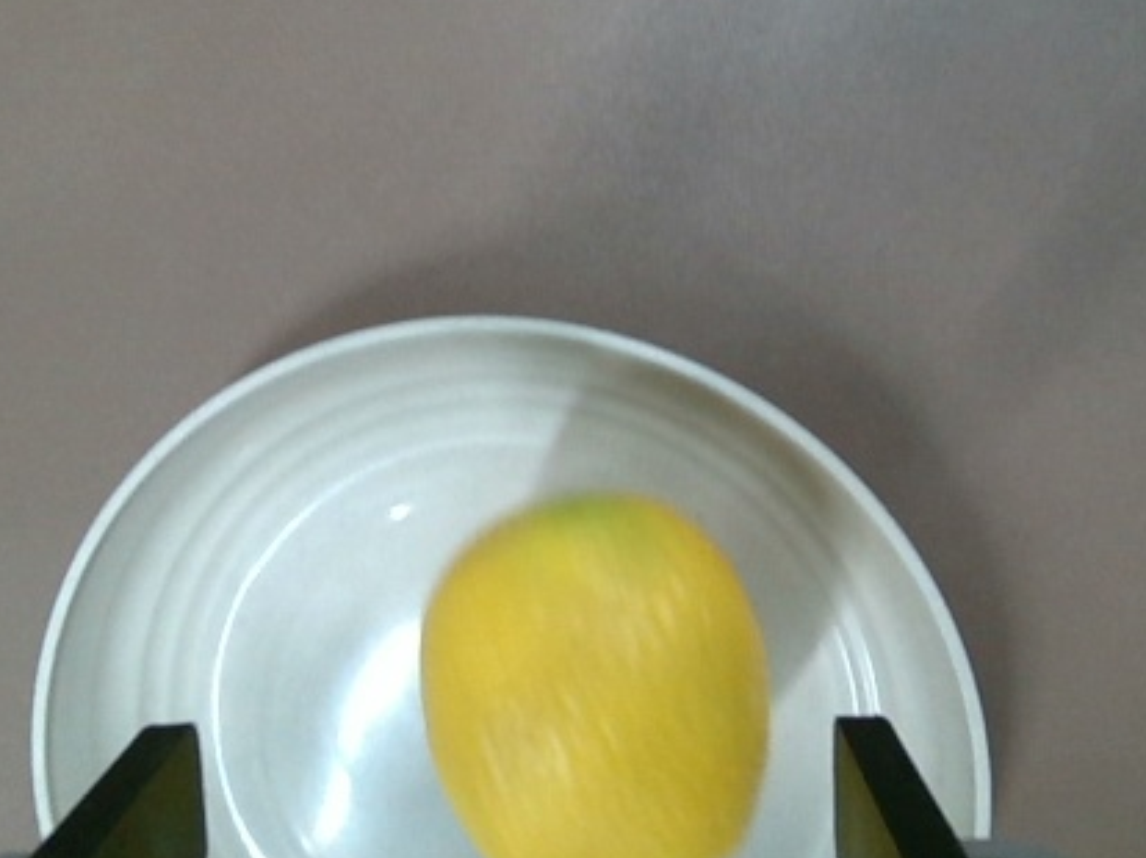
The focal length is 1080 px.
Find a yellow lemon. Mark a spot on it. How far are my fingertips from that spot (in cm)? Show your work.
Where the fingertips would meet: pixel (522, 735), depth ≈ 16.4 cm
Yellow lemon: pixel (599, 701), depth ≈ 18.4 cm
Forward = object depth − fingertip depth = 18.4 − 16.4 = 2.0 cm
Right of the fingertips ≈ 1.2 cm
Down from the fingertips ≈ 0.2 cm
Total distance = √(forward² + right² + down²) = √(2.0² + 1.2² + 0.2²) = 2.3 cm
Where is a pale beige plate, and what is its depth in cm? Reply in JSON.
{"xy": [239, 590], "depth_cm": 24.4}
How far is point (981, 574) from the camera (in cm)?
23.5
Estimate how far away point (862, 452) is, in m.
0.235
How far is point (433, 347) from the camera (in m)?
0.221
